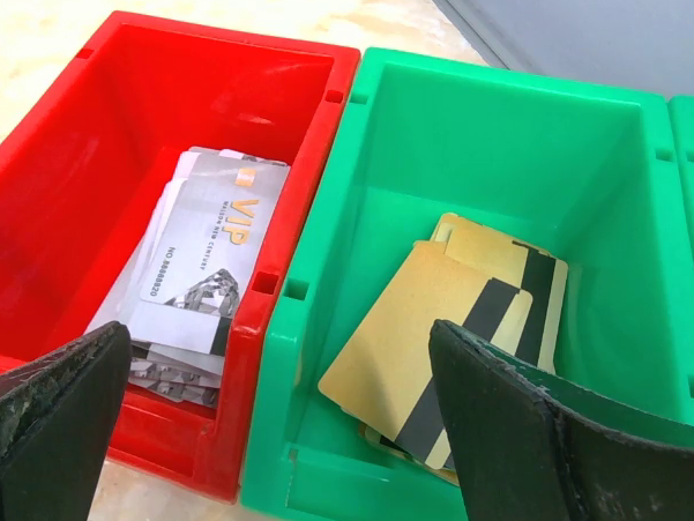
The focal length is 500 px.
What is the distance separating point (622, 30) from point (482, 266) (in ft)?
0.678

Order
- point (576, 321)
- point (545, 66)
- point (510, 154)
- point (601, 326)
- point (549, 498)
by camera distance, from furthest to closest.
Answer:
point (545, 66), point (510, 154), point (576, 321), point (601, 326), point (549, 498)

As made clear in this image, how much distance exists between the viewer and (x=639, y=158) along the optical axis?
0.194 metres

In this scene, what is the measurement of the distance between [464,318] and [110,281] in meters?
0.163

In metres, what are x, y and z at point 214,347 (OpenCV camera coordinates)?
(-0.052, 0.034, 0.192)

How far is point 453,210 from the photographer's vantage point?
0.266 meters

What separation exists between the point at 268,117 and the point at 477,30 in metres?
0.224

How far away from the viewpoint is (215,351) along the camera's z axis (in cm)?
19.2

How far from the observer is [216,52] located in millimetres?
220

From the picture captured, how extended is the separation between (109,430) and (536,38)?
0.398m

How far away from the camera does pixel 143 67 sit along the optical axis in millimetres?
229

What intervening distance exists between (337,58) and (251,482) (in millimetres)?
168

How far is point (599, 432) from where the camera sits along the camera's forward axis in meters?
0.075

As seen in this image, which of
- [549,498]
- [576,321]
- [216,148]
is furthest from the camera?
[216,148]

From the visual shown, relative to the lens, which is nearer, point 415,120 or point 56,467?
point 56,467

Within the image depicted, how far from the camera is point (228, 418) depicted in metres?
0.150

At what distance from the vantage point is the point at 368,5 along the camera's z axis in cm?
37.9

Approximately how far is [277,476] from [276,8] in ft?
1.112

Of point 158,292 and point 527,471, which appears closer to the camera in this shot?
point 527,471

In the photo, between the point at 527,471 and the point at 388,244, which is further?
the point at 388,244

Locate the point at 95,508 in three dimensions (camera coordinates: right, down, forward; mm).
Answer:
(-95, 94, 178)

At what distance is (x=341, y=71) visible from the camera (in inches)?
8.16

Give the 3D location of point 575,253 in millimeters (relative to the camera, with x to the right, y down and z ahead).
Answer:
(101, -3, 234)
